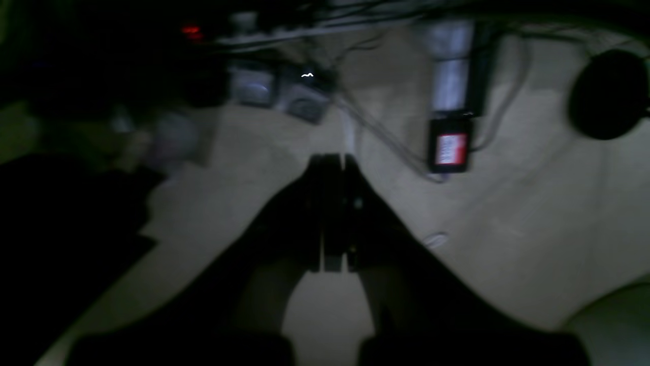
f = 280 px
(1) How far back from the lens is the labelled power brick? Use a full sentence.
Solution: The z-distance from the camera to the labelled power brick is 652 mm.
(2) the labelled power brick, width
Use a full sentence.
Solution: The labelled power brick has a width of 95 mm.
